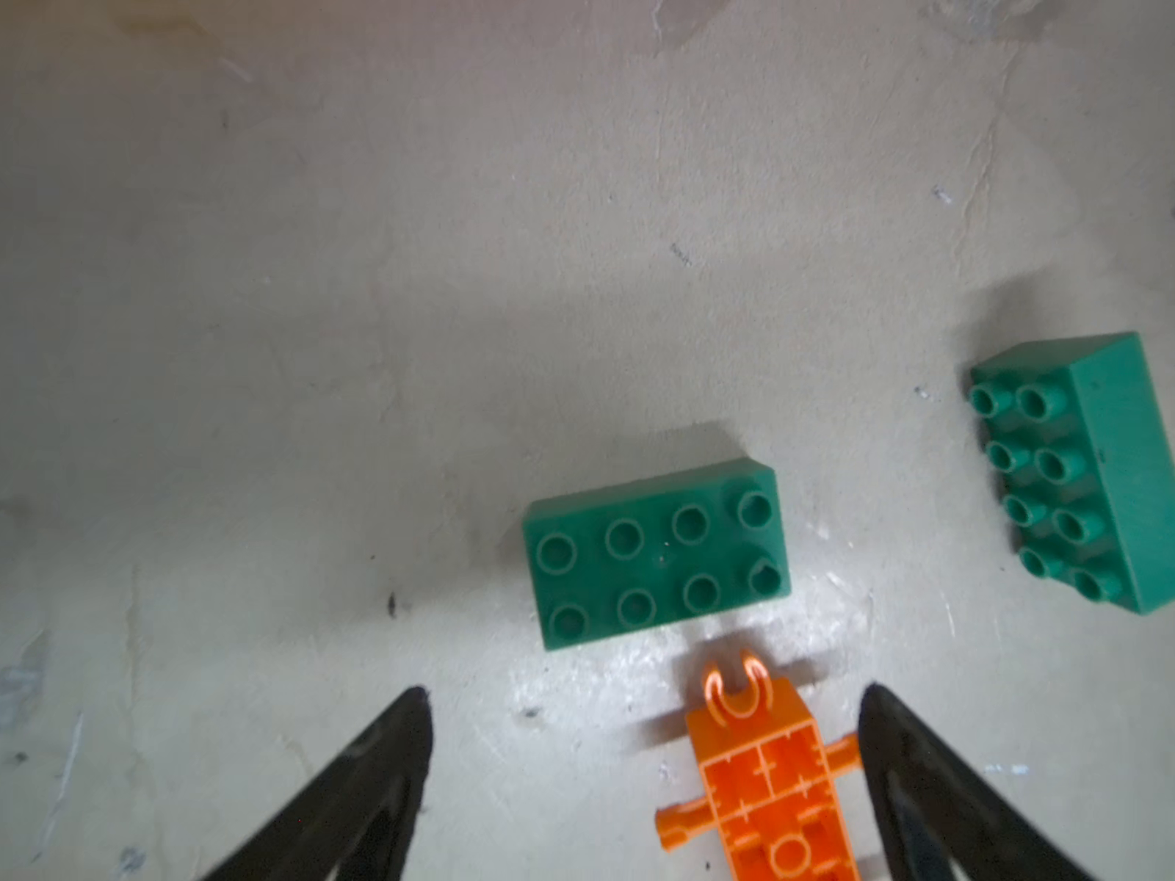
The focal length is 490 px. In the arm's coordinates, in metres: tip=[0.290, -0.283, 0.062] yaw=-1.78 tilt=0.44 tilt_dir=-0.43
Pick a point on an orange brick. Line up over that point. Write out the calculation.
Orange brick: pixel (771, 769)
Where the gripper would land: (627, 640)
Offset right in the image: about 0.036 m
Offset up in the image: about -0.032 m
Image right, in the arm's axes = (cos(yaw), sin(yaw)) = (cos(-1.78), sin(-1.78)) = (-0.208, -0.978)
Image up, in the arm's axes = (-sin(yaw), cos(yaw)) = (0.978, -0.208)
Move = offset right * image right + offset up * image up = 0.036 * (-0.208, -0.978) + (-0.032) * (0.978, -0.208) = (-0.039, -0.029) m
New position = tip + move = (0.290, -0.283) + (-0.039, -0.029) = (0.251, -0.312) m
Distance to move = sqrt((-0.039)^2 + (-0.029)^2) = 0.049 m
Lined up before the move (within 0.02 m)? 0.049 >= 0.02, so no
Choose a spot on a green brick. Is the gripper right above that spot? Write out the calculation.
Green brick: pixel (1060, 396)
Where the gripper would land: (627, 640)
Offset right in the image: about 0.105 m
Offset up in the image: about 0.056 m
Image right, in the arm's axes = (cos(yaw), sin(yaw)) = (cos(-1.78), sin(-1.78)) = (-0.208, -0.978)
Image up, in the arm's axes = (-sin(yaw), cos(yaw)) = (0.978, -0.208)
Move = offset right * image right + offset up * image up = 0.105 * (-0.208, -0.978) + 0.056 * (0.978, -0.208) = (0.033, -0.114) m
New position = tip + move = (0.290, -0.283) + (0.033, -0.114) = (0.323, -0.397) m
Distance to move = sqrt(0.033^2 + (-0.114)^2) = 0.119 m
Lined up (within 0.02 m)? 0.119 >= 0.02, so no
